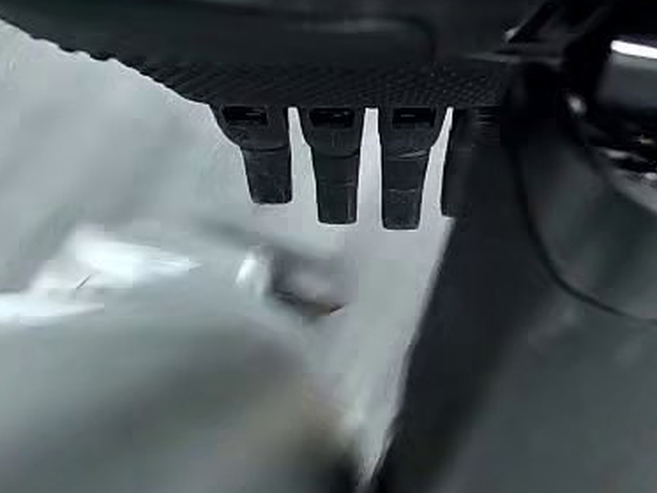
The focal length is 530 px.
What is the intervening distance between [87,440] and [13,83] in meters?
0.584

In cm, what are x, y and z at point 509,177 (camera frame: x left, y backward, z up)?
(-2.1, -6.0, 0.8)

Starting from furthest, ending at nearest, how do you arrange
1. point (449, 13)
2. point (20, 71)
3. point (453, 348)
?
point (20, 71) → point (453, 348) → point (449, 13)

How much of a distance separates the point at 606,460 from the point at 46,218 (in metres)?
0.606

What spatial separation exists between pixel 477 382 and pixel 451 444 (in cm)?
1.2

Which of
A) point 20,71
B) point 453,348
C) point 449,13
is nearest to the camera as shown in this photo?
point 449,13

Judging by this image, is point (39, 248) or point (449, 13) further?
point (39, 248)

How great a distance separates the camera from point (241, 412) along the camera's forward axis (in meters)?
0.113

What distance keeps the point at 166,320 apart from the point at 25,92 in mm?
551

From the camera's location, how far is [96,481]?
0.095 meters

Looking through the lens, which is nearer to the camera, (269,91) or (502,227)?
(502,227)

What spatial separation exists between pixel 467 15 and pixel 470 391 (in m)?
0.047

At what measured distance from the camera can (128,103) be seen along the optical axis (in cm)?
60.2

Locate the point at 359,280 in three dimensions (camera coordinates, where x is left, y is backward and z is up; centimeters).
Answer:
(-4.0, -67.6, -4.1)

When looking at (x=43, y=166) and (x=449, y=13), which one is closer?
(x=449, y=13)

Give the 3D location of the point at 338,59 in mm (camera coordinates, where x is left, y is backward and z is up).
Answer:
(-1, -63, 23)

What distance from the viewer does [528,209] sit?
0.191 feet

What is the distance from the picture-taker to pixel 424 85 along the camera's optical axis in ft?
0.259

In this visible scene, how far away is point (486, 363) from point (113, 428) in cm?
7.0

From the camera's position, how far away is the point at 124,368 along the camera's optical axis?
11.4 centimetres

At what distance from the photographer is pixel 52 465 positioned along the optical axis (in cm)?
9.6

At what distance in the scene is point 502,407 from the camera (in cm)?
6.9

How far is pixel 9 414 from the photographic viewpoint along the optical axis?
10.2 cm
